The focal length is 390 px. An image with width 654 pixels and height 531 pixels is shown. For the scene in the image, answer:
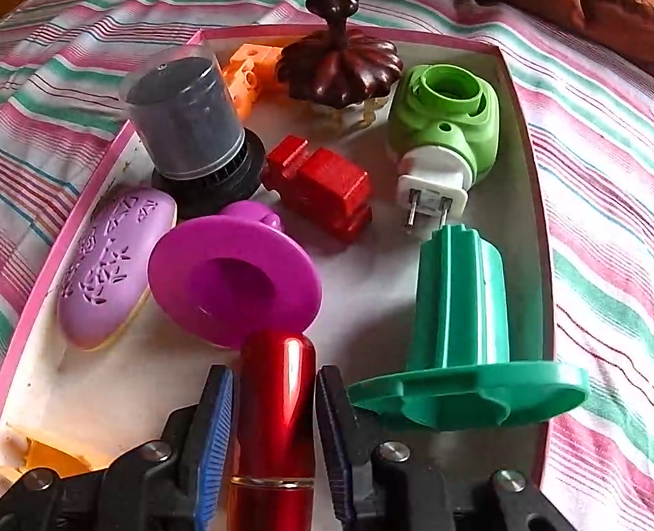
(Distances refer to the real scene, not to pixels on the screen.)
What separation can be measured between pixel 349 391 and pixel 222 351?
57mm

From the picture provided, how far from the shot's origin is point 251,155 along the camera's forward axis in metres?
0.172

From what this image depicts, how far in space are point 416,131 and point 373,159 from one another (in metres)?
0.037

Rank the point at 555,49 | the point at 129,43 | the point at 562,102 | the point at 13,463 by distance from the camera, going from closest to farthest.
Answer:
the point at 13,463, the point at 562,102, the point at 555,49, the point at 129,43

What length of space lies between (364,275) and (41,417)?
0.151m

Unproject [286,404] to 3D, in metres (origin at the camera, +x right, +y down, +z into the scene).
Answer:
(-0.011, 0.040, 0.107)

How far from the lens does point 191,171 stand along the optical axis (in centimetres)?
15.1

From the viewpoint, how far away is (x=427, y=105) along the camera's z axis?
14.8 cm

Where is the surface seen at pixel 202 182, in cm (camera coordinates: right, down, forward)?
(-5.2, -3.6, 15.8)

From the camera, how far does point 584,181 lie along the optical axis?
0.179 metres

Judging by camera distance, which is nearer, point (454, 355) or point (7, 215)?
point (454, 355)

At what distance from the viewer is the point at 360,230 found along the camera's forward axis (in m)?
0.158

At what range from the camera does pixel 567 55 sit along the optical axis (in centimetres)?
23.9

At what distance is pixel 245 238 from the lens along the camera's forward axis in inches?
4.27

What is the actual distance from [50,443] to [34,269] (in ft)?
0.332

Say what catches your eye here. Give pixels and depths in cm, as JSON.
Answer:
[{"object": "shiny red metal cylinder", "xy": [276, 401], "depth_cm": 10.7}, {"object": "black capped container", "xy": [187, 120], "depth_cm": 13.1}, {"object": "purple oval case", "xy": [117, 267], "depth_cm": 13.0}, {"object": "brown knobbed lid", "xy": [337, 63], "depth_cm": 16.7}, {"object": "teal flanged spool", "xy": [461, 331], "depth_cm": 10.0}, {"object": "magenta flanged spool", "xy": [235, 286], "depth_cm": 12.7}]

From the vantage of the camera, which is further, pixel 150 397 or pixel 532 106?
pixel 532 106

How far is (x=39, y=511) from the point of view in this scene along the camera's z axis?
0.046 m
